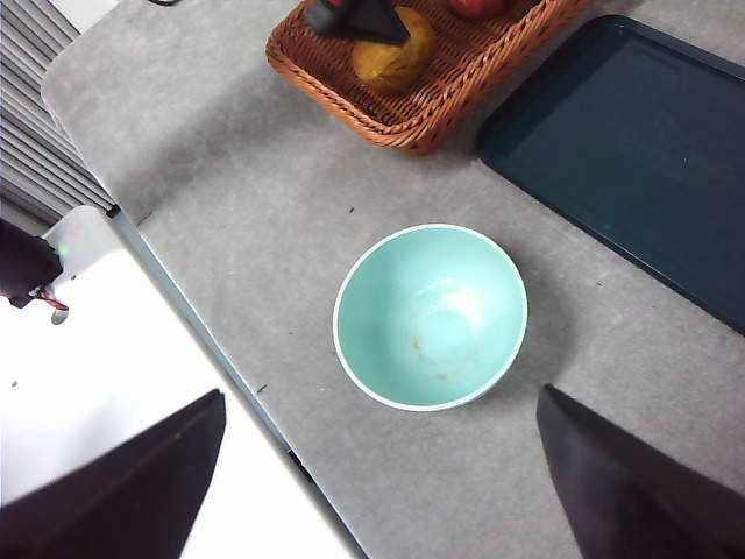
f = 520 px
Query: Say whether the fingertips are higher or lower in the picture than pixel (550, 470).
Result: higher
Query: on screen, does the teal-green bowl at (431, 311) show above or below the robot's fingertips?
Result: above
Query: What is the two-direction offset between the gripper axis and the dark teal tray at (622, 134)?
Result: 7 inches to the right, 1 inch up
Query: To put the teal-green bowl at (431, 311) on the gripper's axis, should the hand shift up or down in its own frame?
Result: down
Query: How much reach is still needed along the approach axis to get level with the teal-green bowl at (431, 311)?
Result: roughly 9 inches
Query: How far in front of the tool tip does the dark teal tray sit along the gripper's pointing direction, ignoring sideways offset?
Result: roughly 11 inches
